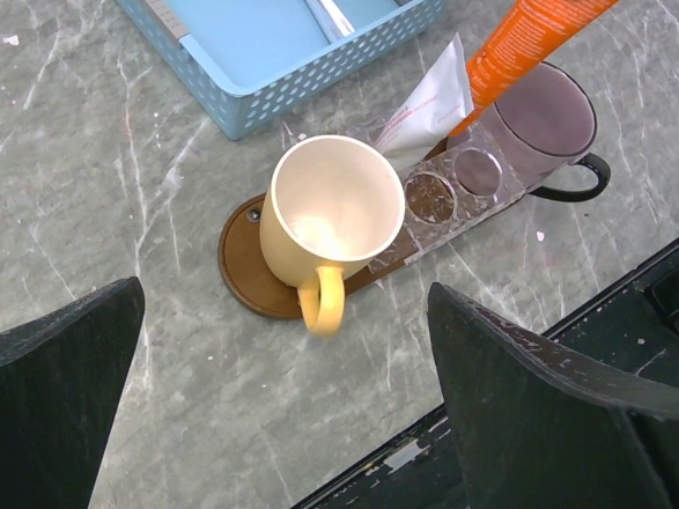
If a vertical line swept across the image from right to left, which would it hit last: the yellow mug seen at (334, 199) or the orange toothpaste tube seen at (548, 16)?
1: the yellow mug
2: the orange toothpaste tube
-> 1
Which of the gripper's sides, left or right, faces the dark handle seen at (592, 162) from the wrist camera's view?
1: left
2: right
-> 2
Suppose the orange toothpaste tube seen at (548, 16) and the dark handle seen at (592, 162) traded spots. Would the orange toothpaste tube seen at (548, 16) then be nearer the camera than the dark handle seen at (592, 162)?
1: yes
2: no
-> 2
To narrow the gap between the yellow mug seen at (334, 199) and the orange toothpaste tube seen at (548, 16) by nudging only the orange toothpaste tube seen at (548, 16), which side of the orange toothpaste tube seen at (548, 16) do you touch, right or left, in the camera's view?
1: right
2: left
-> 1
Does the dark handle seen at (592, 162) lie within pixel columns width / 2 to width?
1: yes
2: no
-> 1
If a ripple spread out evenly in all directions from the camera, which object would it pass second, the orange toothpaste tube seen at (548, 16) or the dark handle seen at (592, 162)?
1: the dark handle
2: the orange toothpaste tube
-> 1
